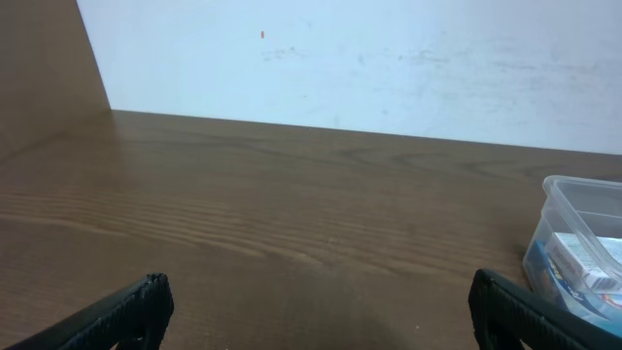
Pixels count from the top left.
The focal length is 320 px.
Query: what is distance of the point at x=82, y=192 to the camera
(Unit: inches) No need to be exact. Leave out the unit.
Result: 17
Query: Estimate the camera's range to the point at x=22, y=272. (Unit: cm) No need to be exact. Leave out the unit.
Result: 30
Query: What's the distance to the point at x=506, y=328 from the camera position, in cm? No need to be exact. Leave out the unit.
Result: 7
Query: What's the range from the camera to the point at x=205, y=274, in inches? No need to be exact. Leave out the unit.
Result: 12
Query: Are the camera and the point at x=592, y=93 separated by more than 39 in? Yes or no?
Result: No
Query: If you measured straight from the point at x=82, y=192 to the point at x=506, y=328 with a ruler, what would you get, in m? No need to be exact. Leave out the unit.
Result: 0.50
